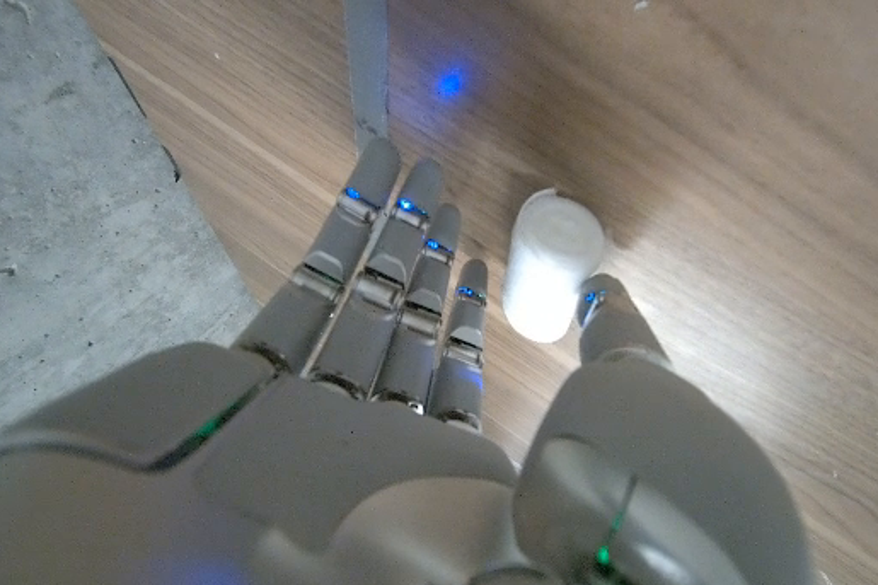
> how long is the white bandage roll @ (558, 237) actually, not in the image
Approximately 5.4 centimetres
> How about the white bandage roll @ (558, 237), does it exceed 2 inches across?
No
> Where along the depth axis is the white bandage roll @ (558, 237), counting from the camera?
Approximately 13.2 centimetres
